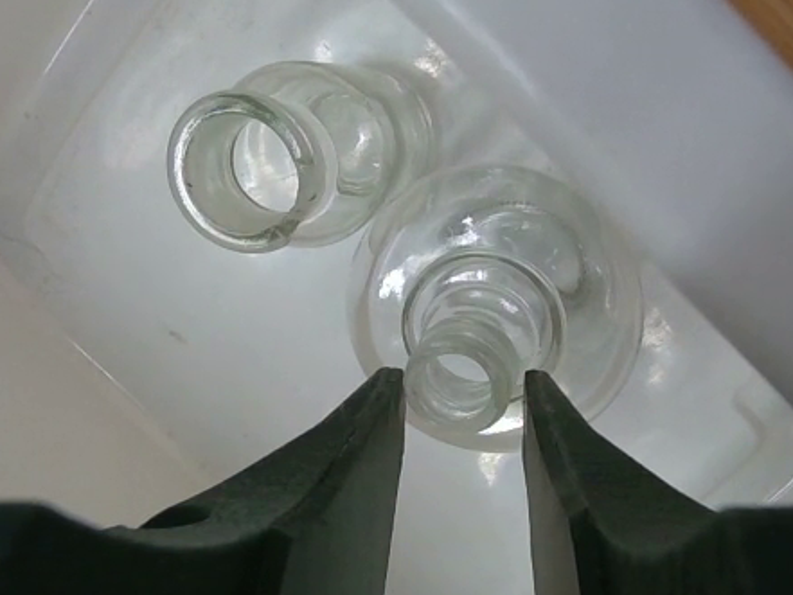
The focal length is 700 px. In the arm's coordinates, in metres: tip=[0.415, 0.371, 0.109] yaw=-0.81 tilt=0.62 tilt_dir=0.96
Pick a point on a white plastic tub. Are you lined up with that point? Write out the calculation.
White plastic tub: at (115, 360)
Going straight down, the gripper lands at: (467, 375)
Gap right in the image ~ -0.151 m
Gap up in the image ~ -0.037 m, after correcting for the viewing angle (in raw pixels, the point is above the landing spot)
Image right, in the arm's axes = (cos(yaw), sin(yaw)) = (cos(-0.81), sin(-0.81)) = (0.689, -0.724)
Image up, in the arm's axes = (-sin(yaw), cos(yaw)) = (0.724, 0.689)
Move = gap right * image right + gap up * image up = -0.151 * (0.689, -0.724) + (-0.037) * (0.724, 0.689) = (-0.131, 0.084) m
Goal = tip + move = (0.415, 0.371) + (-0.131, 0.084) = (0.284, 0.455) m
Distance to move = sqrt((-0.131)**2 + 0.084**2) = 0.156 m
Lined up (within 0.02 m)? 0.156 >= 0.02, so no
